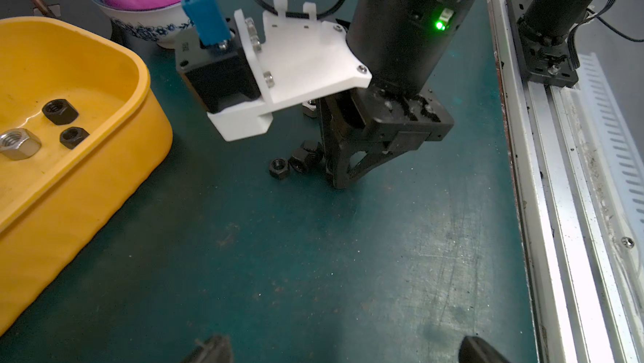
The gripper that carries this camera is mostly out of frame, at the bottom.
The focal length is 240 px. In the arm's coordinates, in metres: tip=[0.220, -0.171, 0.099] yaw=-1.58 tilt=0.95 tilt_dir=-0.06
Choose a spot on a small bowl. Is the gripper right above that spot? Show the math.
Small bowl: pixel (156, 24)
Where the gripper would land: (337, 349)
Offset right in the image: about -0.187 m
Offset up in the image: about 0.271 m
Image right, in the arm's axes = (cos(yaw), sin(yaw)) = (cos(-1.58), sin(-1.58)) = (-0.009, -1.000)
Image up, in the arm's axes = (-sin(yaw), cos(yaw)) = (1.000, -0.009)
Move = offset right * image right + offset up * image up = -0.187 * (-0.009, -1.000) + 0.271 * (1.000, -0.009) = (0.273, 0.185) m
New position = tip + move = (0.220, -0.171) + (0.273, 0.185) = (0.493, 0.014) m
Distance to move = sqrt(0.273^2 + 0.185^2) = 0.330 m
Lined up (within 0.02 m)? 0.330 >= 0.02, so no
